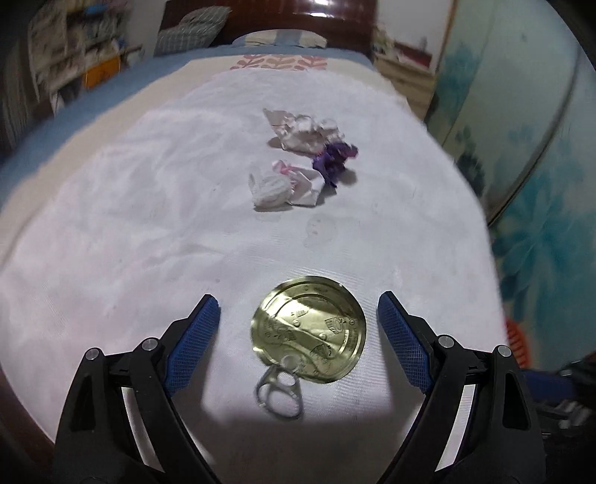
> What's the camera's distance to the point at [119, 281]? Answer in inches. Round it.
Maybe 5 in.
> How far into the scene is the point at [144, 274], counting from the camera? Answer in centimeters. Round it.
About 13 cm from the camera.
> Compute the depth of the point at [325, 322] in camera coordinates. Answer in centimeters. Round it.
The point at [325, 322] sits about 11 cm away.
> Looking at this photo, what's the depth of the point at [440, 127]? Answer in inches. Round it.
Somewhere near 50 in.
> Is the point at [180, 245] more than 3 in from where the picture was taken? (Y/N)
Y
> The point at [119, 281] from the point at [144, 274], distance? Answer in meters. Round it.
Close to 0.02 m.
